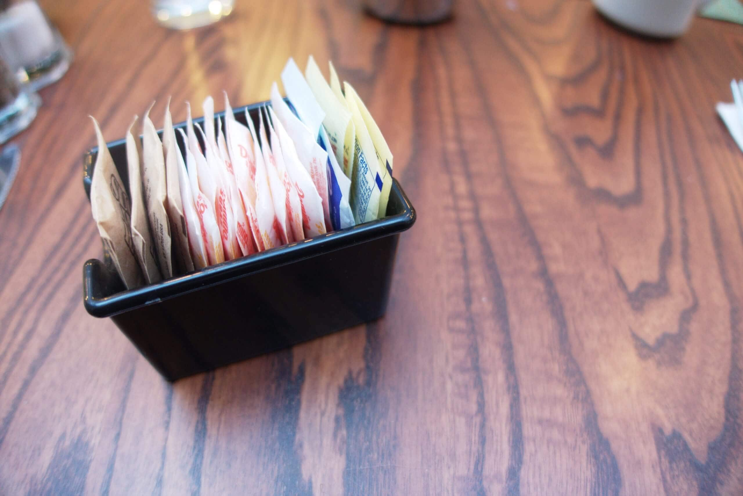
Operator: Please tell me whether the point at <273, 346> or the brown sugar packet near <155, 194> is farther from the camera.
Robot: the point at <273, 346>
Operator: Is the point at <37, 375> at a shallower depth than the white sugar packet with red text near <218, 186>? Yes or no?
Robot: no
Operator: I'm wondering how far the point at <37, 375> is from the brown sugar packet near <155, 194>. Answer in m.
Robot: 0.094m
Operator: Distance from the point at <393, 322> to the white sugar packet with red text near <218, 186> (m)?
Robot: 0.090m
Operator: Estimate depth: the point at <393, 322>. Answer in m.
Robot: 0.220m
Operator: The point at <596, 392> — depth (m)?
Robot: 0.203m
